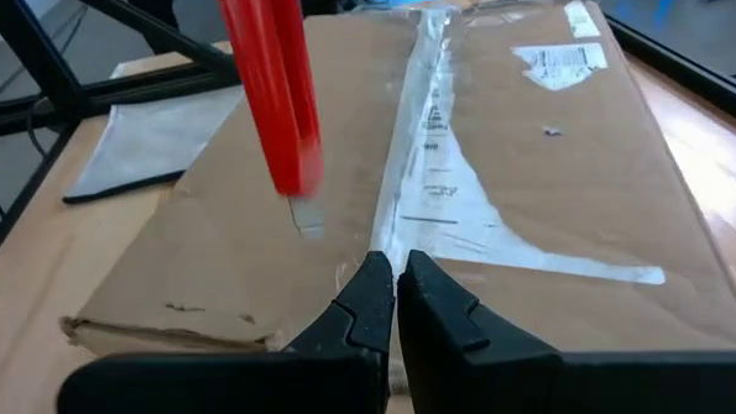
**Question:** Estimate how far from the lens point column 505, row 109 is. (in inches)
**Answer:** Maybe 9.0 inches.

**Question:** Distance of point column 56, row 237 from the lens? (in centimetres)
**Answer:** 38.0 centimetres from the camera.

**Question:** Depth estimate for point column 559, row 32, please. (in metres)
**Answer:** That's 0.273 metres.

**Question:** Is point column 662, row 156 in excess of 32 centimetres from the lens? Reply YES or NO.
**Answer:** NO

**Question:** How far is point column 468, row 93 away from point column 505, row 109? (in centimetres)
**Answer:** Looks like 2.7 centimetres.

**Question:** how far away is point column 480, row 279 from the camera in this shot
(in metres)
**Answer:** The camera is 0.156 metres from point column 480, row 279.

